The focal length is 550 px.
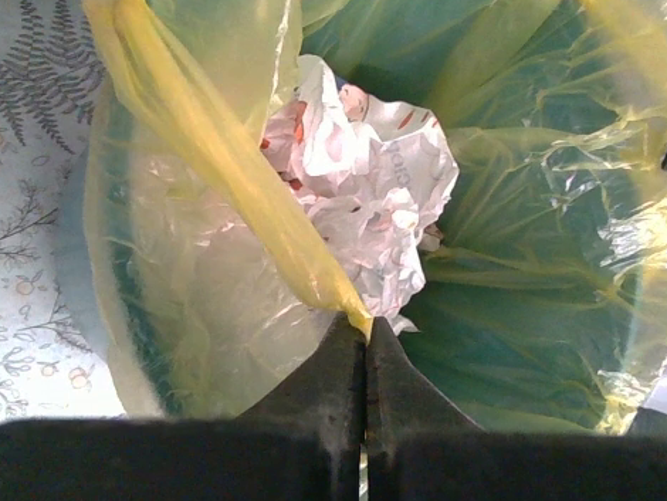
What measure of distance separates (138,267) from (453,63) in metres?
0.194

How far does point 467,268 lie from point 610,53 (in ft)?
0.428

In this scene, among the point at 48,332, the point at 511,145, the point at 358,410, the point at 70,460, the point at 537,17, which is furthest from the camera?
the point at 48,332

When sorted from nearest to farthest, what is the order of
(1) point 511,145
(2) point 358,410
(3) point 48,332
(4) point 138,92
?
(2) point 358,410 → (4) point 138,92 → (1) point 511,145 → (3) point 48,332

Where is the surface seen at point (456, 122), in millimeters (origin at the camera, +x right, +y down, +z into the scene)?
(68, -70, 300)

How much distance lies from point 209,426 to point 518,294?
277 millimetres

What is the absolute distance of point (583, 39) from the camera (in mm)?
251

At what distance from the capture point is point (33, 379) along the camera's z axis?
361mm

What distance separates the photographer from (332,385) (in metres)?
0.092

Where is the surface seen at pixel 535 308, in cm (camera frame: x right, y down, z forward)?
(10.6, 3.1, 28.3)

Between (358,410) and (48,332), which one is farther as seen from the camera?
(48,332)

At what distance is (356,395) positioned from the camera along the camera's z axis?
9.2cm

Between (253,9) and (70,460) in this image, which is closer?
(70,460)

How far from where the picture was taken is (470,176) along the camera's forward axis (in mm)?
298

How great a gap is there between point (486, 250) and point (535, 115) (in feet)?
0.249

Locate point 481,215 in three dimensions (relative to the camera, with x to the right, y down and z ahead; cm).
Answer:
(8.2, -1.9, 29.9)

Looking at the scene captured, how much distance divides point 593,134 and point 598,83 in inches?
0.94

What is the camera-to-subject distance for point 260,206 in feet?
0.435

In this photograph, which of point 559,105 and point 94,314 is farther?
point 94,314

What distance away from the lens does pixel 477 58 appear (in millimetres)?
275

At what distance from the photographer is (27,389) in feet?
1.178

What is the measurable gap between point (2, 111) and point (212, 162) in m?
0.300

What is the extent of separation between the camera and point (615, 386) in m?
0.249
